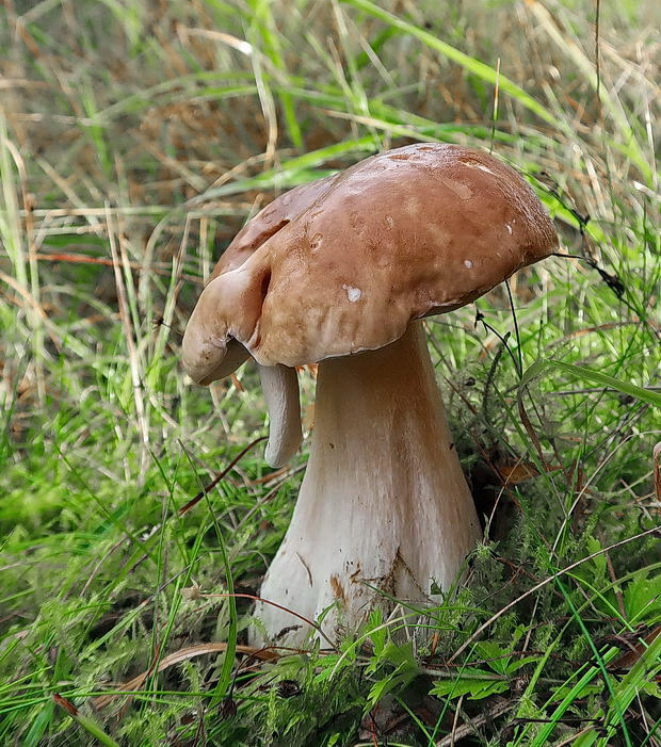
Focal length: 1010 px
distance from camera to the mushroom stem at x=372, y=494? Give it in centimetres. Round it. ~36cm
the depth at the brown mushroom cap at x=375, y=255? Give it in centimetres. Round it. ~29cm
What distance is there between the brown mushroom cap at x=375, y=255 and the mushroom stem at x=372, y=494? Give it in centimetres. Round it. ~10cm
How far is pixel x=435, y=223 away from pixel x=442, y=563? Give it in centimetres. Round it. ~13cm
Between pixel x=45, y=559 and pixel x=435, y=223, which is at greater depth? pixel x=45, y=559
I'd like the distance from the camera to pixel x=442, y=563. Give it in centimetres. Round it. ~36cm
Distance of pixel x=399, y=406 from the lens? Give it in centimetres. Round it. ~36cm
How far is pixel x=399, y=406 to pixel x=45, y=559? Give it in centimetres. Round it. ~18cm
